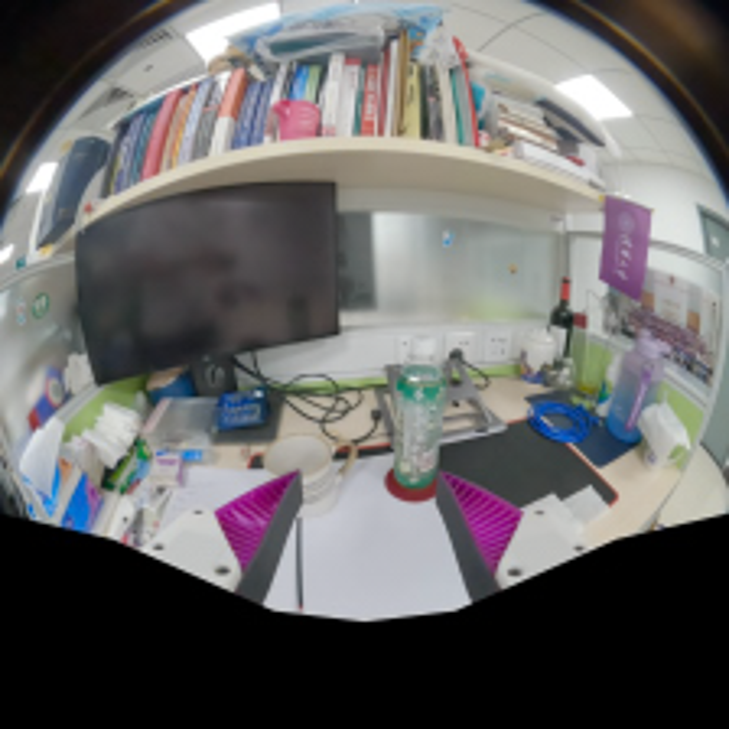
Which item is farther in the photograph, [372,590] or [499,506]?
[372,590]

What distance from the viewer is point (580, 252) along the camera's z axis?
24.15 inches

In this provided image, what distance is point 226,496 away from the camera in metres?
0.359

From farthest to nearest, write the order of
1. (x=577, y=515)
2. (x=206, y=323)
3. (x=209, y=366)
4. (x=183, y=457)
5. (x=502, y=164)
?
(x=209, y=366), (x=206, y=323), (x=183, y=457), (x=502, y=164), (x=577, y=515)

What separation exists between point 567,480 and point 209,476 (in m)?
0.587

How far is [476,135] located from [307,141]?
255 mm

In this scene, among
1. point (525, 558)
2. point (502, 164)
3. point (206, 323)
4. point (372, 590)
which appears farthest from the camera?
point (206, 323)

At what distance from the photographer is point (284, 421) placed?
1.874 feet

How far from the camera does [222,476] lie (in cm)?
39.5

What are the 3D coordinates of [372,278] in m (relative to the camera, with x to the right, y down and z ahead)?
(0.016, -0.194, 0.629)

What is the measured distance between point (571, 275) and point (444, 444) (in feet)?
2.064

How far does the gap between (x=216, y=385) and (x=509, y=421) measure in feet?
2.083

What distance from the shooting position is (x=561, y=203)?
0.449 m

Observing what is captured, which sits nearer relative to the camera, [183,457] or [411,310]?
[183,457]

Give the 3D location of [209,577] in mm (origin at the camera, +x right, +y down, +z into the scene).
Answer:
(-46, 64, 55)

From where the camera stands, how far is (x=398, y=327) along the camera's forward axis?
0.670m

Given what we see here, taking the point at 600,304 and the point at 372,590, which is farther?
the point at 600,304

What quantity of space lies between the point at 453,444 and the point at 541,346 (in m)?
0.350

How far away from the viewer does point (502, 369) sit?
0.720 metres

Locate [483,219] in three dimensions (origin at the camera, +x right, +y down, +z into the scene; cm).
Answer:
(28.7, -35.1, 58.9)

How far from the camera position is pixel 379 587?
9.40 inches

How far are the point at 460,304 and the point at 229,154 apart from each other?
0.602 meters

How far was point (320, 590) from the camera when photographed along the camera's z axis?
233mm
